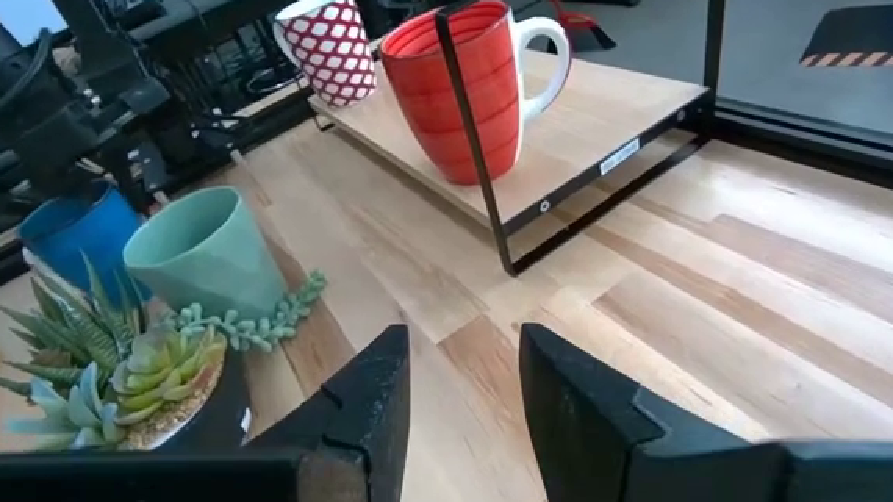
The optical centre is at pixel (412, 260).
Give the vector from the gripper fingertips to the small spiky plant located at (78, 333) in centimetres, in the camera frame with x right, y down, z forward.
Answer: (-19.7, 2.2, 16.6)
